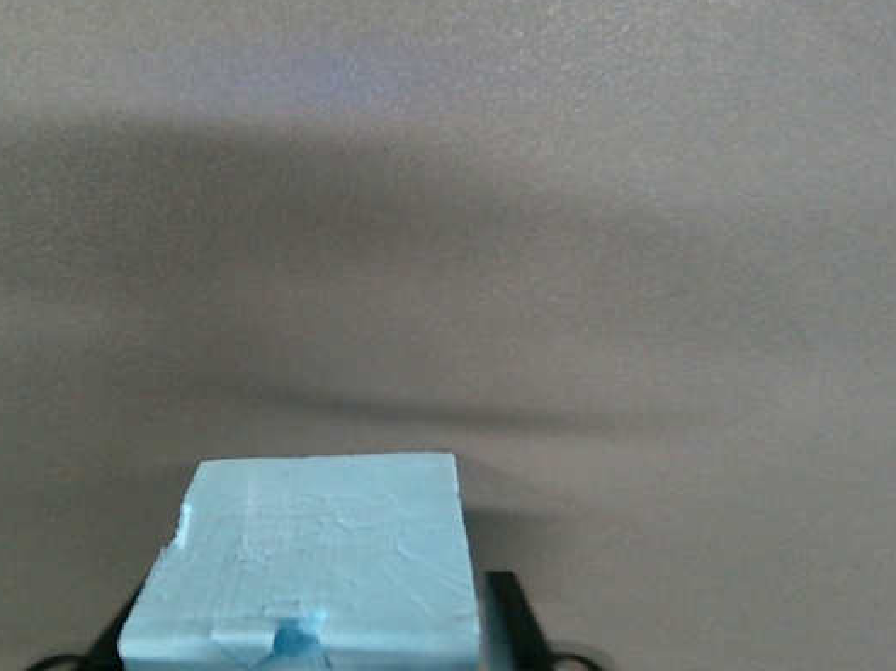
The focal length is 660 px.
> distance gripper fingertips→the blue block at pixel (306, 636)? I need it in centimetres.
5.7
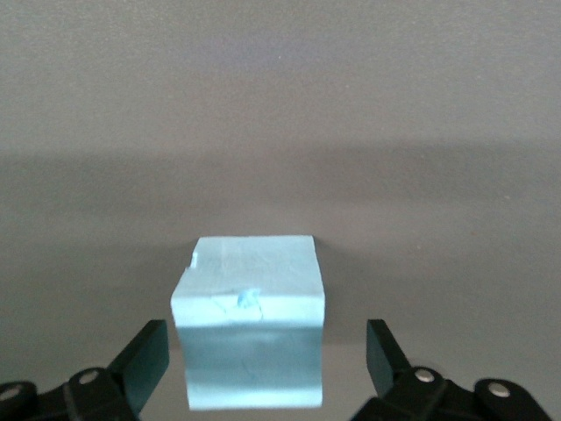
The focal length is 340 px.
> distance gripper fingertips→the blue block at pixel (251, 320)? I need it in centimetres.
3.3
